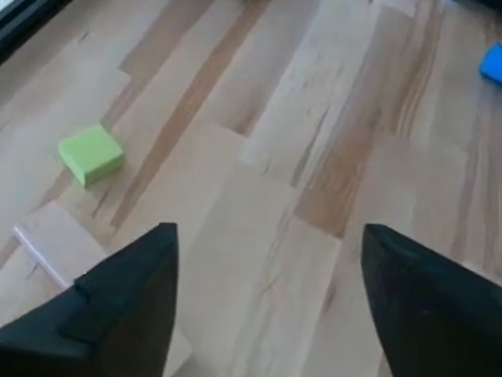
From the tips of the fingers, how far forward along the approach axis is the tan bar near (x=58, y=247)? Around 5.9 inches forward.
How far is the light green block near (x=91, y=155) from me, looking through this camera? Its depth is about 12.5 inches.
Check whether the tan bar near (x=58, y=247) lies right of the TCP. no
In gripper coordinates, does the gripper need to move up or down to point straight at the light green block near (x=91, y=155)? Go down.
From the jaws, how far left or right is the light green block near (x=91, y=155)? Estimate: 4.1 inches to the left.
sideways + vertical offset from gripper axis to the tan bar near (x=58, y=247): Shift 4.4 inches to the left and 3.4 inches down.
